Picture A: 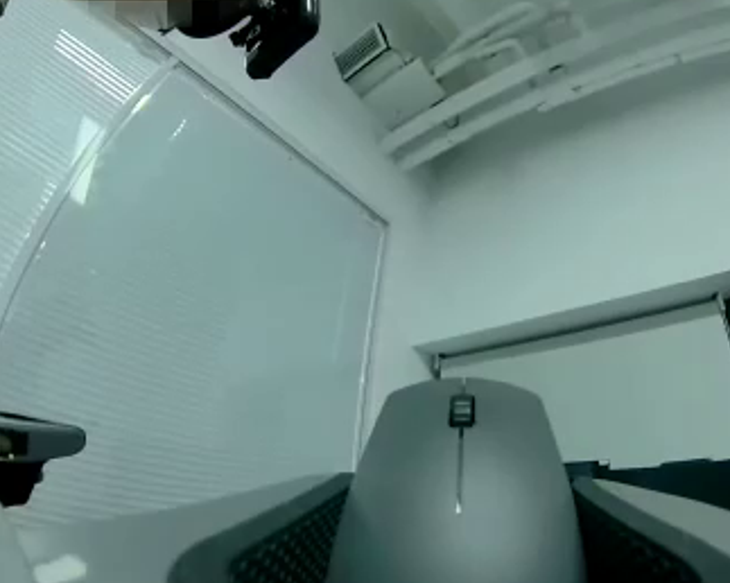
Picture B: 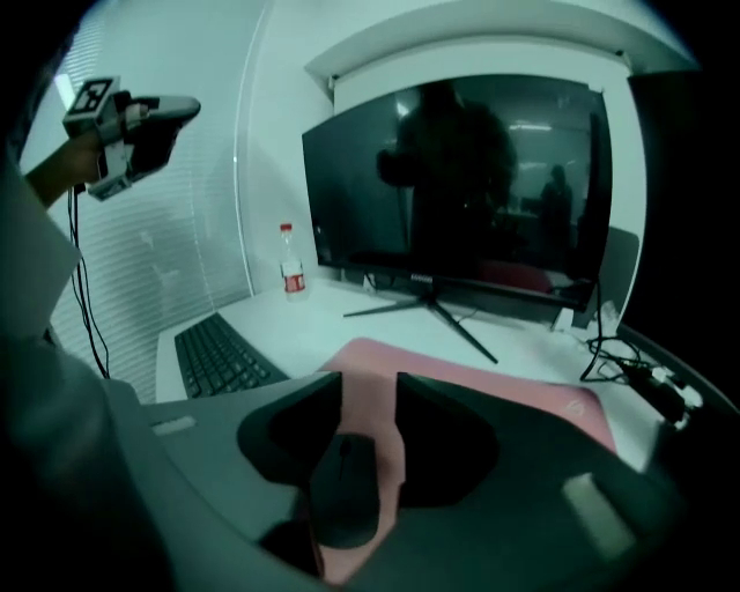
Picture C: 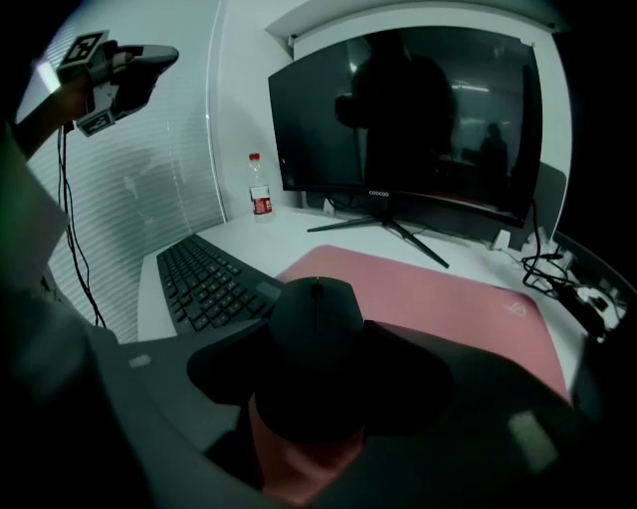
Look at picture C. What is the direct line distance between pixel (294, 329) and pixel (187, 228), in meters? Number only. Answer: 0.61
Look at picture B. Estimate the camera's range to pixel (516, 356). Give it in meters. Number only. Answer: 0.24
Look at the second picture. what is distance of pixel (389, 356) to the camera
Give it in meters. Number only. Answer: 0.27
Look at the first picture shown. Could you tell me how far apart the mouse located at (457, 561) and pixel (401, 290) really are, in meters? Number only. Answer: 1.60
